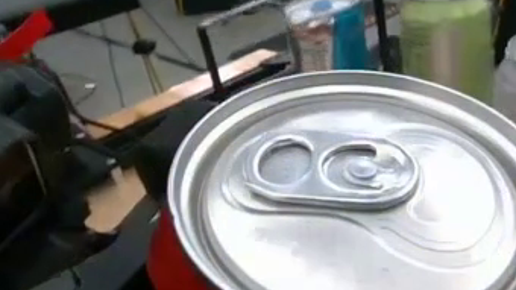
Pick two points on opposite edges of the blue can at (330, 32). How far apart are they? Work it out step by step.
True size ≈ 5.0 cm
Edge pixels: (293, 36), (365, 29)
Apparent size = √((365 − 293)² + (36 − 29)²) = 72 px
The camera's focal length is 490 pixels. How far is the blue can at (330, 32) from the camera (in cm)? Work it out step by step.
Depth = focal length × true size / apparent size = 490 × 5.0 / 72 = 34.0 cm
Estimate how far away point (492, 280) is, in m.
0.063
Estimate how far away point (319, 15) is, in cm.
32.0
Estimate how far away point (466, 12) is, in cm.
33.7
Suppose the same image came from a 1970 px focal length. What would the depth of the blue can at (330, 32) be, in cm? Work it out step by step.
Depth = focal length × true size / apparent size = 1970 × 5.0 / 72 = 136.8 cm
